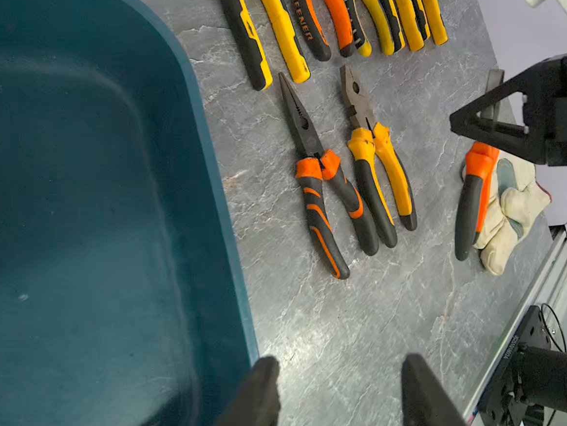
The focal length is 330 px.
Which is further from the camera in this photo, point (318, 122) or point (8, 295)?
point (318, 122)

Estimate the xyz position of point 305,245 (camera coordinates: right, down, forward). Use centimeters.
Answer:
(2.0, 2.3, 26.6)

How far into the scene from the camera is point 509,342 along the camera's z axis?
408 mm

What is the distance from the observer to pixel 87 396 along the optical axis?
190 millimetres

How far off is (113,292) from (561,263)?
2.221ft

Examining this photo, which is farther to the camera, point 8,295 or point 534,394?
point 534,394

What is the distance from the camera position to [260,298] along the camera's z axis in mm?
243

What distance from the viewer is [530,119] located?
18.4 cm

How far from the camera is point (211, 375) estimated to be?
0.210 m

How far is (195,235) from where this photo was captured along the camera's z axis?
195 mm

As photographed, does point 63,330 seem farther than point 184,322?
No

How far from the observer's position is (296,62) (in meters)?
0.266

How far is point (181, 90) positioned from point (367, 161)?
0.176m

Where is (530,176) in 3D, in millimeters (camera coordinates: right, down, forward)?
(403, -55, 478)

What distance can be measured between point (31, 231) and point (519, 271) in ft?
1.766

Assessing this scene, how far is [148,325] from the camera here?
0.206m

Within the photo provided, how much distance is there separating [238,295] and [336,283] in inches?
5.14
